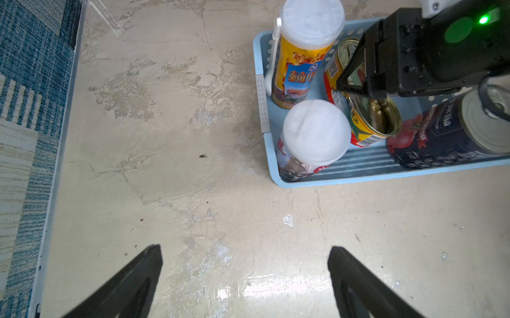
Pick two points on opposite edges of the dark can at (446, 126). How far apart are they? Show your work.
Physical span ≈ 6.8 cm
Opposite edges: (443, 103), (453, 163)
Apparent span = sqrt((453 - 443)^2 + (163 - 103)^2) = 61 px
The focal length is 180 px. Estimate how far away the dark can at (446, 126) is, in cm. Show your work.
Depth = focal length * physical span / apparent span = 180 * 6.8 / 61 = 20.1 cm
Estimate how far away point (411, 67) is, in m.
0.146
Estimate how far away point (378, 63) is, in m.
0.166
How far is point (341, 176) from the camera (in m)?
0.283
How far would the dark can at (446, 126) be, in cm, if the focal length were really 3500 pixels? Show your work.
Depth = focal length * physical span / apparent span = 3500 * 6.8 / 61 = 390.2 cm
